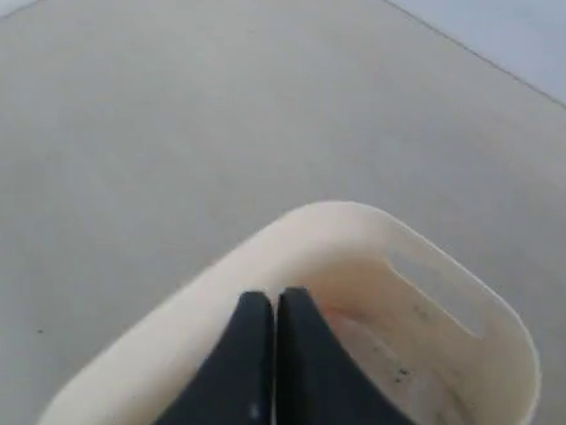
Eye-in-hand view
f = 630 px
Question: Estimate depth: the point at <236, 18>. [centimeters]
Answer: Maybe 75.3 cm.

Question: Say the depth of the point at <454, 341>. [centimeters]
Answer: About 40.8 cm from the camera.

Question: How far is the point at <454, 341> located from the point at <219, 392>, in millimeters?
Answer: That's roughly 351 mm.

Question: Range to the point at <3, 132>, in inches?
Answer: About 26.1 in.

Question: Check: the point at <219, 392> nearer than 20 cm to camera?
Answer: Yes.

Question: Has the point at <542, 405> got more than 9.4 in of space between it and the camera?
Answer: Yes.

